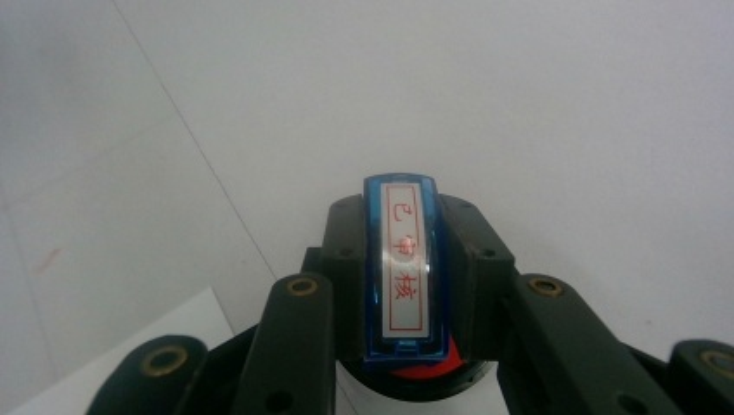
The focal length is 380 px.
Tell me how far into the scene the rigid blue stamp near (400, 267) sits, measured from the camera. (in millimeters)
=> 82 mm
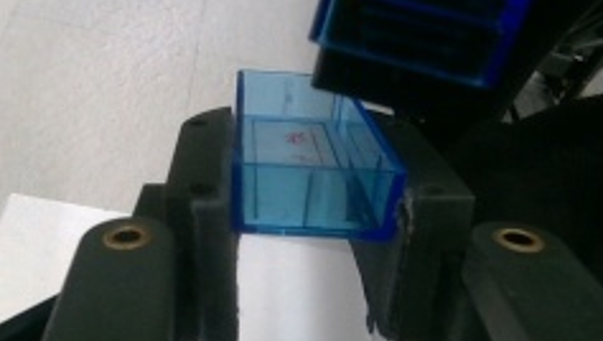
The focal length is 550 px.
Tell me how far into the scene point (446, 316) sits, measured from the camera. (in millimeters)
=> 92 mm
